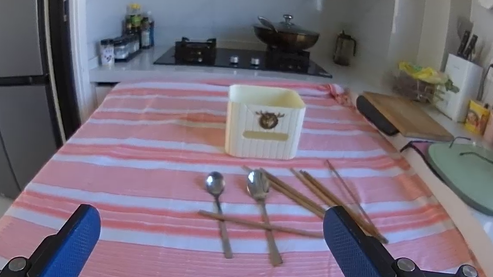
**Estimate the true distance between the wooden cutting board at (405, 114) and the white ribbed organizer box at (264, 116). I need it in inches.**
about 20.1 inches

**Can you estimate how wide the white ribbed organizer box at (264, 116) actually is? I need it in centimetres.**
about 15.7 centimetres

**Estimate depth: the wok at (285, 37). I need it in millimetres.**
about 1043 millimetres

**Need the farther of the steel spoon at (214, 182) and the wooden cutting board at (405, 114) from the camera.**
the wooden cutting board

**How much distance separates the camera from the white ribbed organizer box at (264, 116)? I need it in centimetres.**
about 51.9 centimetres

